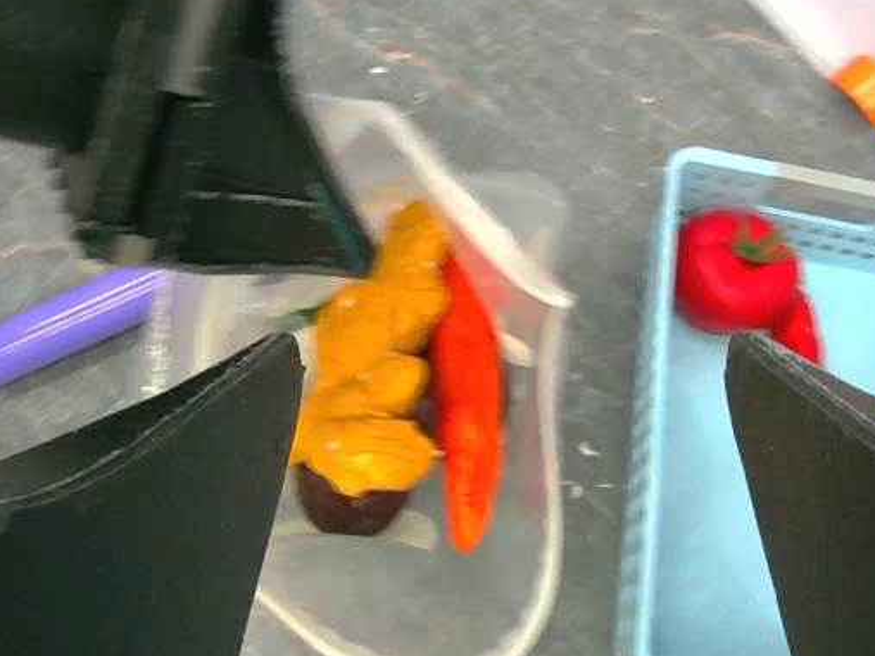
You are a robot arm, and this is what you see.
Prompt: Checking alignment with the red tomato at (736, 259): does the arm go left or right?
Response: I'd say right.

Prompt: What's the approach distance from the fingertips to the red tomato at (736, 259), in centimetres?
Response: Approx. 19.9 centimetres.

